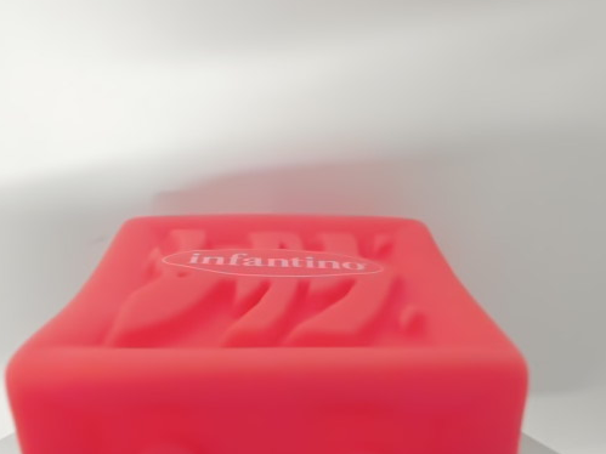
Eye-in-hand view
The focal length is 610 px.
How far into the scene is the surface at [531, 39], counting from the camera? (Unit: mm) Digits only.
=> 116
Is the surface at [169, 233] less than 50 mm out from the lens?
=> no
what depth is the surface at [187, 359] at
(Unit: mm) Digits only.
=> 71
Find which of the surface at [163, 395] and the surface at [106, 115] lies farther from the camera.
=> surface at [106, 115]
Not the pixel distance, the real one: how far is the surface at [163, 395] from the surface at [169, 233]? (Unit: mm) Digits only.
=> 39
Find the distance between the surface at [572, 77] and the camera. (Unit: mm) Digits only.
=> 118
